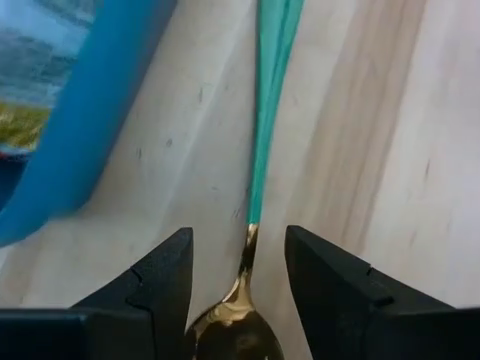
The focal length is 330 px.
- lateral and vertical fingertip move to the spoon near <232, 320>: 0 cm left / 3 cm down
